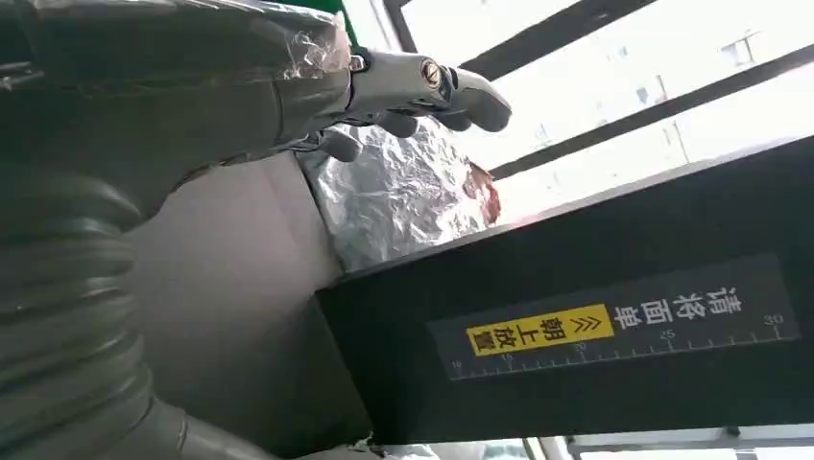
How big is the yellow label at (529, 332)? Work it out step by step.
Physical span ~ 8.5 cm
Edges: (470, 342), (609, 319)
Span in the image = sqrt((609 - 470)**2 + (342 - 319)**2) = 141 px
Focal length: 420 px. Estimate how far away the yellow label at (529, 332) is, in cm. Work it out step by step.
Depth = focal length * physical span / span in the image = 420 * 8.5 / 141 = 25.3 cm
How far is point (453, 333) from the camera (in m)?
0.277
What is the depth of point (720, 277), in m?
0.203
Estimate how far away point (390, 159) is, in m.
0.424
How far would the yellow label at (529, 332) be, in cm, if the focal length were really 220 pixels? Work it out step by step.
Depth = focal length * physical span / span in the image = 220 * 8.5 / 141 = 13.3 cm
